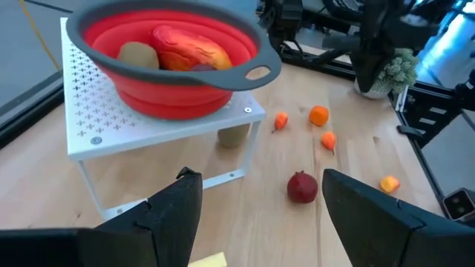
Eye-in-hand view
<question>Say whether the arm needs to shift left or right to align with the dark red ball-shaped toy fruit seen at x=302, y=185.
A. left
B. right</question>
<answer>B.</answer>
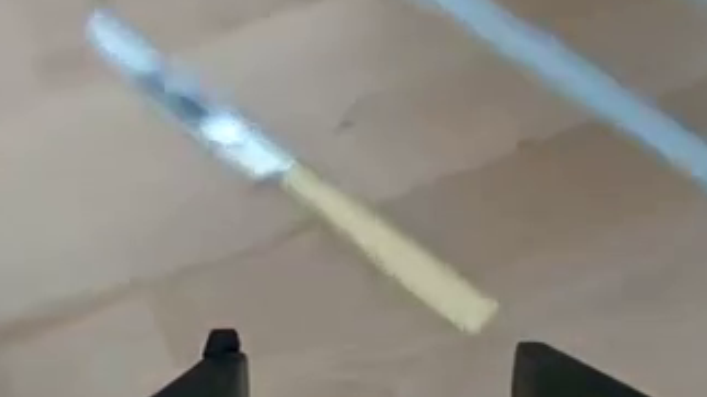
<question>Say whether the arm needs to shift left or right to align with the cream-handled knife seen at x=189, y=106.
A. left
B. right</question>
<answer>A.</answer>
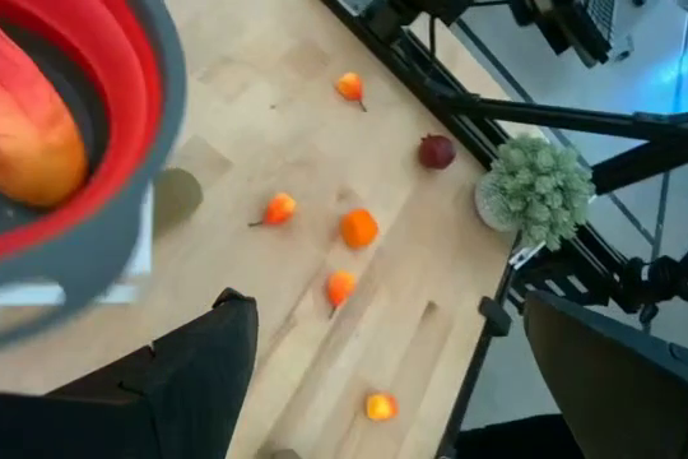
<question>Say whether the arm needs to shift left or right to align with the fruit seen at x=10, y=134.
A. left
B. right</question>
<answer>A.</answer>
